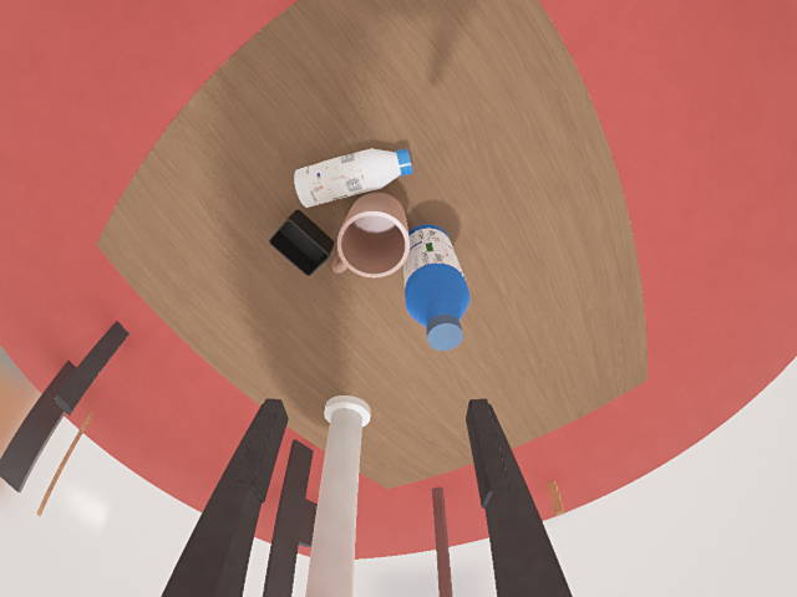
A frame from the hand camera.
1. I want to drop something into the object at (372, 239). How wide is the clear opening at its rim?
Roughly 6.6 cm
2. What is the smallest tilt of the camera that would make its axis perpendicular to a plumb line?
Roughly 57°
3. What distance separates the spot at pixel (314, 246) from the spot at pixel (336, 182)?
Roughly 11.6 cm
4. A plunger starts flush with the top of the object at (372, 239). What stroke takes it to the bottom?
Roughly 8.2 cm
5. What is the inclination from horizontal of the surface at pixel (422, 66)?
Roughly 0°
